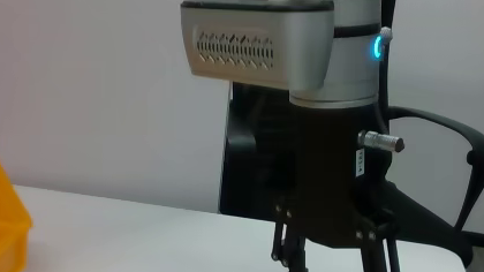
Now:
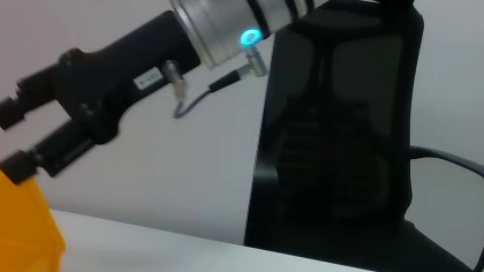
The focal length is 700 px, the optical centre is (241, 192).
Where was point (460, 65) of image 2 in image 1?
[436, 22]
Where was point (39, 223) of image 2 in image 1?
[3, 199]
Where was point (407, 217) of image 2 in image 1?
[388, 177]
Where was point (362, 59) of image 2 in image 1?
hidden
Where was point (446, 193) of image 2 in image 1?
[427, 152]
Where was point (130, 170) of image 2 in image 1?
[100, 142]
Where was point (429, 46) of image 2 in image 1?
[404, 5]
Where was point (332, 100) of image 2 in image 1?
hidden
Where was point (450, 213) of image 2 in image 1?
[431, 172]
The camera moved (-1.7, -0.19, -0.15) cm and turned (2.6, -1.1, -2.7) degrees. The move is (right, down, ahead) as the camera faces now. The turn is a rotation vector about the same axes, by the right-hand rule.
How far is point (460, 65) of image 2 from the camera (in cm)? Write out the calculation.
Match in image 1: (436, 22)
Lens distortion: small
Without the rotation = (436, 22) rotated by (-2.6, 1.1, 2.7) degrees = (456, 64)
Parallax in x = 456 - 460 = -4 px, too small to triangulate
Estimated depth ≈ 247.8 cm
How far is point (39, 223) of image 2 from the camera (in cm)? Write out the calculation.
Match in image 1: (3, 199)
Lens distortion: small
Without the rotation = (3, 199) rotated by (-2.6, 1.1, 2.7) degrees = (17, 220)
Parallax in x = 17 - 39 = -22 px
Pixels from centre = 17 - 241 = -224 px
Depth = (focal length · move right - pixels from centre · move ahead) / parallax = (700 · (-1.7) - (-224) · (-0.15)) / (-22) = (-1190 - 33.6) / (-22) = -1223.6 / (-22) = 55.6 cm
